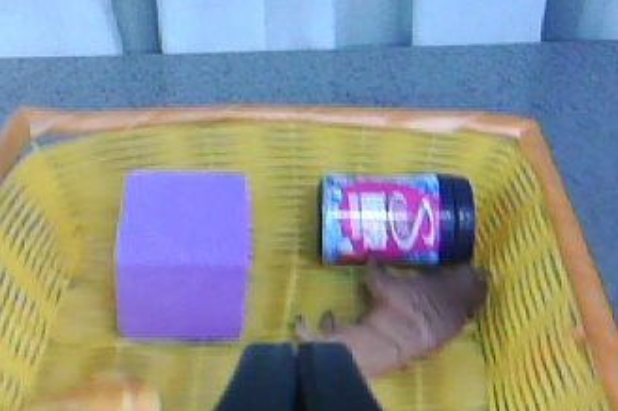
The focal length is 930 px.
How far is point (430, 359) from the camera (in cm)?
44.7
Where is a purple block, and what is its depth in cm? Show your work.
Pixel: (185, 221)
Edge pixels: (182, 172), (182, 338)
Apparent size = 338 - 172 = 166 px
Real size ≈ 8.0 cm
Depth = focal length × real size / apparent size = 930 × 8.0 / 166 = 44.8 cm
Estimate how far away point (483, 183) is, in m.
0.508
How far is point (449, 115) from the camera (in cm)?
50.7
